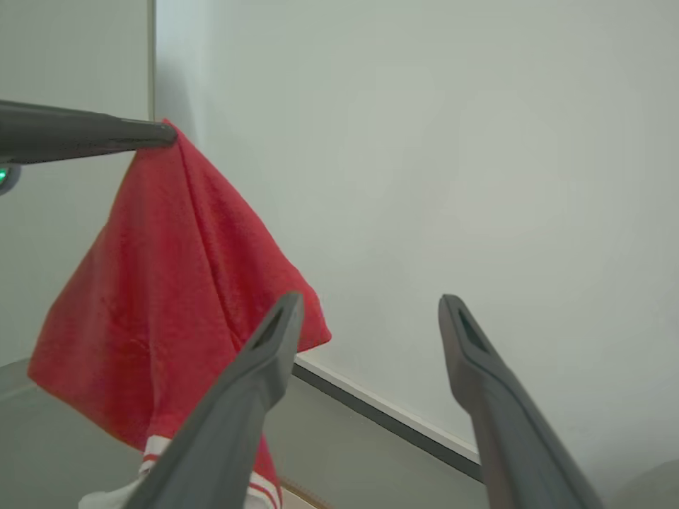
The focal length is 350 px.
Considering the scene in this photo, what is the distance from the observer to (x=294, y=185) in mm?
794

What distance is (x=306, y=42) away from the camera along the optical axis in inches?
27.93

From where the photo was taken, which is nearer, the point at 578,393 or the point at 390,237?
the point at 578,393

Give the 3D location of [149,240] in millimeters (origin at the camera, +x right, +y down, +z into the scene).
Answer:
(-96, -7, 185)

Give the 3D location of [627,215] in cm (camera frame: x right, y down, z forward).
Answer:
(39.5, -5.5, 43.3)

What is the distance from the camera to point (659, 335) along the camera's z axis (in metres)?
0.425

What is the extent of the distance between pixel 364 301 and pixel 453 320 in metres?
0.648

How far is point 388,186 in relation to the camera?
2.142ft

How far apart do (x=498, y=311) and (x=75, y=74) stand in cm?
97.5

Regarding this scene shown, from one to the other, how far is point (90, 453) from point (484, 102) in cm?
94.0

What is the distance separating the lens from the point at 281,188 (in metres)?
0.819

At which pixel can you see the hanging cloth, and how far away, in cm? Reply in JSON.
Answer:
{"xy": [171, 283], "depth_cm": 18.5}

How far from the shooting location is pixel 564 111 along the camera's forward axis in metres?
0.464

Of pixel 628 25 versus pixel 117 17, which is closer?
pixel 628 25

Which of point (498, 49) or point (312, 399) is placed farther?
point (312, 399)

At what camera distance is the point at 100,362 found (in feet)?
0.613

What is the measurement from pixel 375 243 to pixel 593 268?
1.237 ft

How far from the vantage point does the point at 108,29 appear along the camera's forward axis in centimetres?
79.9
